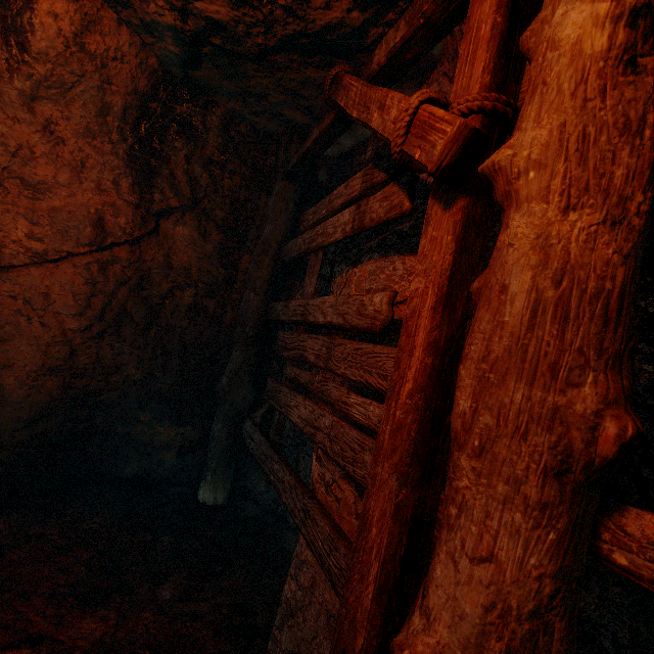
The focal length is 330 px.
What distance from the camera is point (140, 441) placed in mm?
3803

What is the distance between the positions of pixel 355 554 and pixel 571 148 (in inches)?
57.9

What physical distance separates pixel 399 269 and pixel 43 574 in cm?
324

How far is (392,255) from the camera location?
2.36 metres

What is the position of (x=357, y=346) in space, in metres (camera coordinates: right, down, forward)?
(0.18, 0.12, 1.99)

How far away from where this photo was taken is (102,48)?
9.87 feet

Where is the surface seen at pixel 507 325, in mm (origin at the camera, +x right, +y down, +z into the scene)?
(445, -4, 808)

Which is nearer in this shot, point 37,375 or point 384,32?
point 384,32

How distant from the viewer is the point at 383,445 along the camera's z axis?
4.11 ft

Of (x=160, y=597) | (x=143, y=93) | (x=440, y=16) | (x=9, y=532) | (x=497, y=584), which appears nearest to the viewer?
(x=497, y=584)

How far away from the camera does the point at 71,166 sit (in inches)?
126

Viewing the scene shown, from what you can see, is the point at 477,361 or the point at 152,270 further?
the point at 152,270

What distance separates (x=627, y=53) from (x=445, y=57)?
255 cm

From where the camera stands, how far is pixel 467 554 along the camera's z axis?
2.64 ft

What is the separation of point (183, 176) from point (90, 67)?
1.16m

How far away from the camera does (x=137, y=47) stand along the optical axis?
323 centimetres

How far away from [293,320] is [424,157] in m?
2.07

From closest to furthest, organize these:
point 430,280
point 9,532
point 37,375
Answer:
point 430,280 → point 9,532 → point 37,375

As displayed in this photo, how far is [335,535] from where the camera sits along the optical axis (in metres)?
1.74

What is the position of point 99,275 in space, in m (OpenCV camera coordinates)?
(-2.32, -0.53, 3.33)

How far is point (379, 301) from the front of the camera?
185 cm

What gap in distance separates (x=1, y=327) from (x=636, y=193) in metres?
4.39

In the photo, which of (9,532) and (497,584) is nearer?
(497,584)
